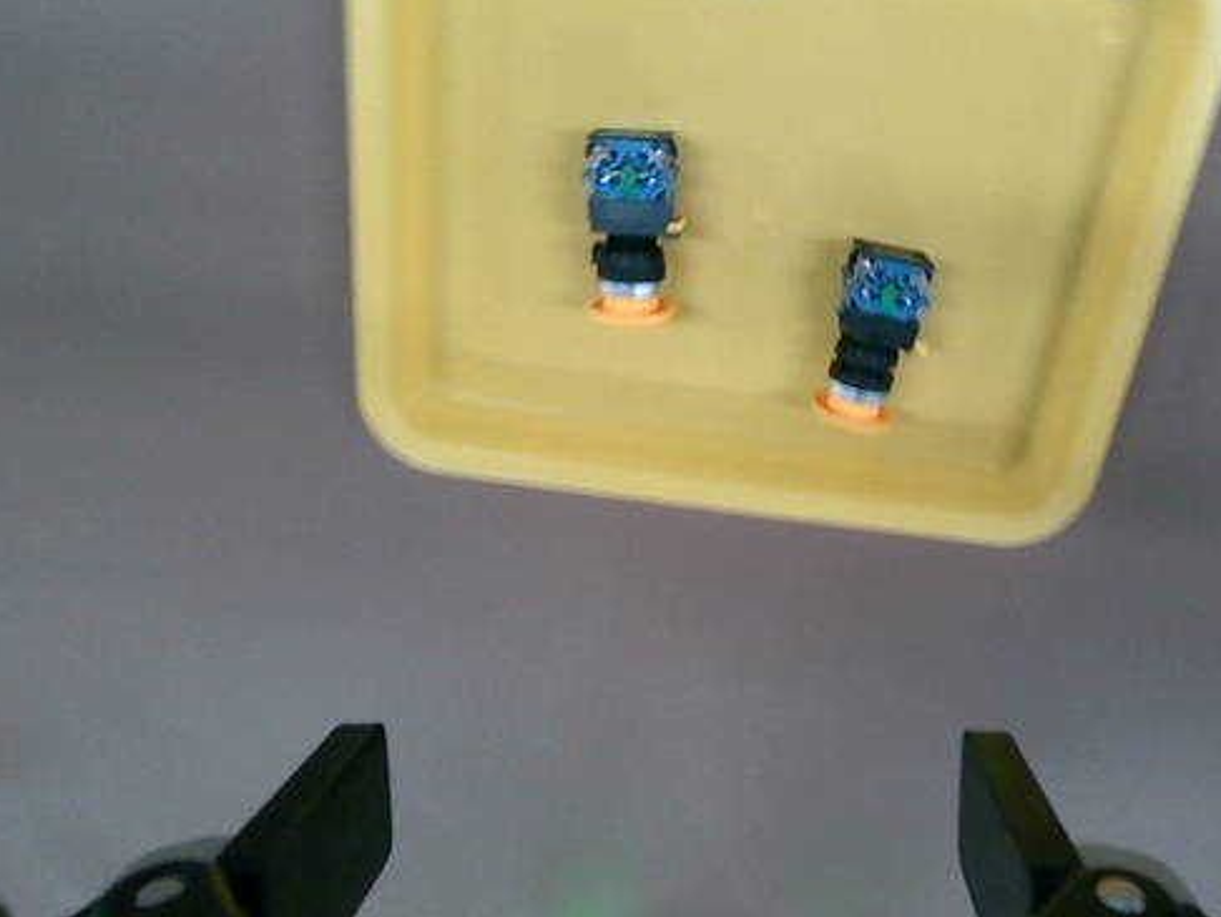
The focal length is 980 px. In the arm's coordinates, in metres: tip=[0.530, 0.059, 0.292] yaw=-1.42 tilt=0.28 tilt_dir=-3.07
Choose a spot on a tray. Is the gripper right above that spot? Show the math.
Tray: at (976, 81)
Spot straight below the gripper: (733, 279)
Offset right in the image ≈ 0.103 m
Offset up in the image ≈ 0.085 m
Image right, in the arm's axes = (cos(yaw), sin(yaw)) = (cos(-1.42), sin(-1.42)) = (0.150, -0.989)
Image up, in the arm's axes = (-sin(yaw), cos(yaw)) = (0.989, 0.150)
Move = offset right × image right + offset up × image up = 0.103 × (0.150, -0.989) + 0.085 × (0.989, 0.150) = (0.100, -0.089) m
Target = tip + move = (0.530, 0.059) + (0.100, -0.089) = (0.630, -0.030) m
Length of the move = √(0.100² + (-0.089)²) = 0.134 m
Lined up (within 0.02 m)? 0.134 ≥ 0.02, so no
